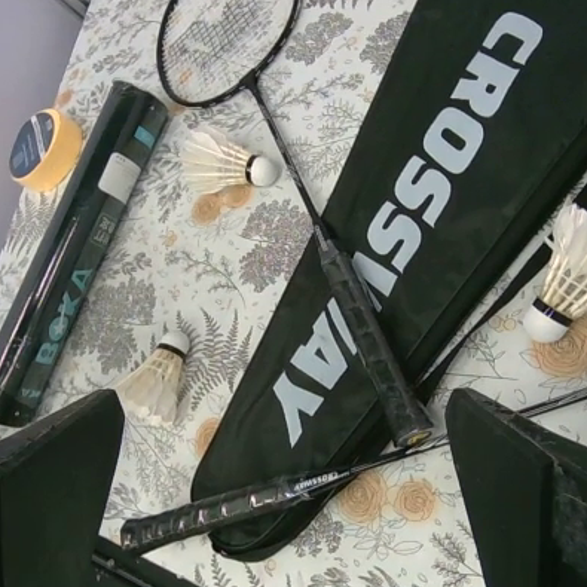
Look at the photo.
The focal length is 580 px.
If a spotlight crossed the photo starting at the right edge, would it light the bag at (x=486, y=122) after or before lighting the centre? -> Before.
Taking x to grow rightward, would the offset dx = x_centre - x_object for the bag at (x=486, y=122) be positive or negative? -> Negative.
